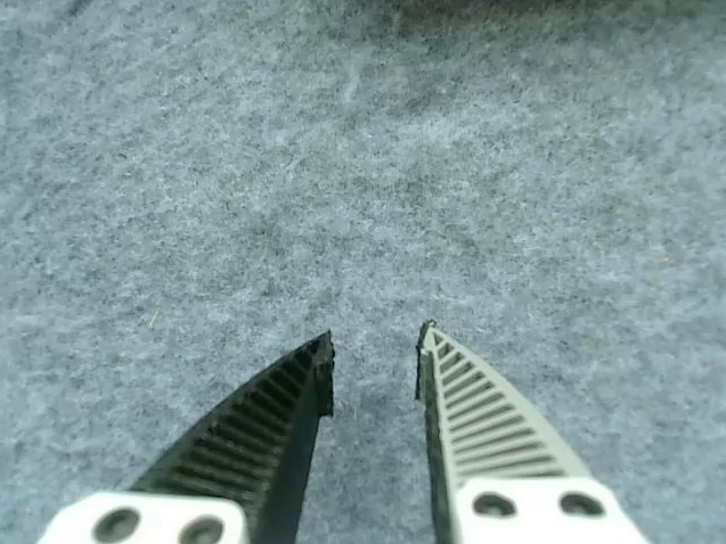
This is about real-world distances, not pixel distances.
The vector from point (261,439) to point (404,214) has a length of 71 millimetres.
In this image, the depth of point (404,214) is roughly 138 millimetres.
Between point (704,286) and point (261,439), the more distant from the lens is point (704,286).
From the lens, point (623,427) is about 127 millimetres away.
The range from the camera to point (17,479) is 143 millimetres.
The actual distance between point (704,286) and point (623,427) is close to 40 millimetres.
